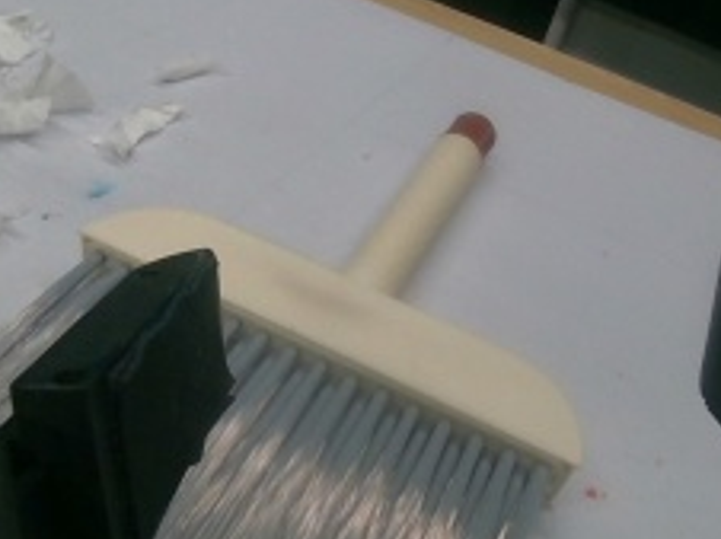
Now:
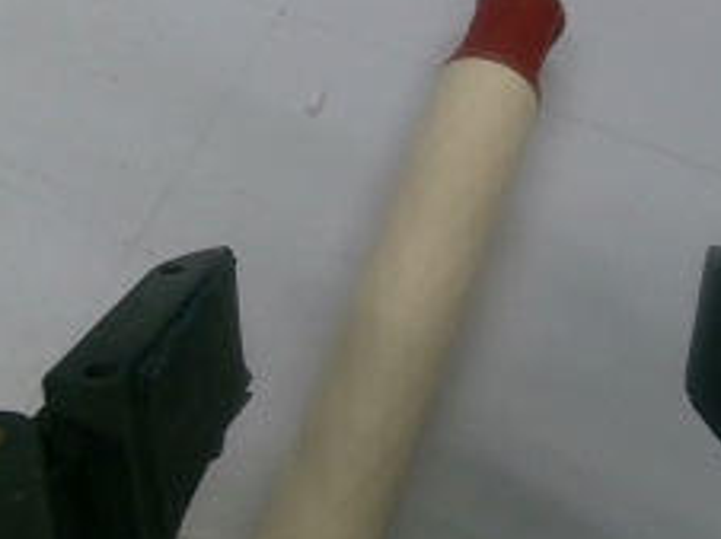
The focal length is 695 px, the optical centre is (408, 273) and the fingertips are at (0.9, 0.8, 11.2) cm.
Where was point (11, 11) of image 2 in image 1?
[213, 94]
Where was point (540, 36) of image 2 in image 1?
[485, 135]
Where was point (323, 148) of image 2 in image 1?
[370, 171]
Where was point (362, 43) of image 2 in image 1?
[392, 134]
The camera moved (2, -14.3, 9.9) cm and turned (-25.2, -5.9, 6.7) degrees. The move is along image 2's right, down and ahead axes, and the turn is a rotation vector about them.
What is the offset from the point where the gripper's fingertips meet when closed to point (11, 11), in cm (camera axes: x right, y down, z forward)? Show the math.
Match in image 1: (213, 94)
Lens distortion: small
Without the rotation = (213, 94) rotated by (25.2, 5.9, -6.7) degrees = (208, -261)
Parallax in y = -261 - 11 = -272 px
Pixels from centre = -261 - 273 = -534 px
Depth = (focal length * move down - pixels from centre * move ahead) / parallax = (695 * (-14.3) - (-534) * 9.9) / (-272) = (-9938.5 - (-5286.6)) / (-272) = -4651.9 / (-272) = 17.1 cm
Right of the camera = (x - centre x) * depth / focal length = (11 - 408) * 17.1 / 695 = -9.8 cm
Down from the camera = (y - centre y) * depth / focal length = (11 - 273) * 17.1 / 695 = -6.4 cm
From the fingertips = (right, down, depth) - fingertips = (-9.8, -6.4, 17.1) - (0.9, 0.8, 11.2) = (-10.7, -7.2, 5.9) cm
Between the fingers? no
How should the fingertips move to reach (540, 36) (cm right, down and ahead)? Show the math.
Match in image 1: (485, 135)
Lens distortion: small
Without the rotation = (485, 135) rotated by (25.2, 5.9, -6.7) degrees = (544, -262)
Parallax in y = -262 - 36 = -298 px
Pixels from centre = -262 - 273 = -535 px
Depth = (focal length * move down - pixels from centre * move ahead) / parallax = (695 * (-14.3) - (-535) * 9.9) / (-298) = (-9938.5 - (-5296.5)) / (-298) = -4642 / (-298) = 15.6 cm
Right of the camera = (x - centre x) * depth / focal length = (540 - 408) * 15.6 / 695 = 3.0 cm
Down from the camera = (y - centre y) * depth / focal length = (36 - 273) * 15.6 / 695 = -5.3 cm
From the fingertips = (right, down, depth) - fingertips = (3.0, -5.3, 15.6) - (0.9, 0.8, 11.2) = (2.1, -6.1, 4.4) cm
Between the fingers? no
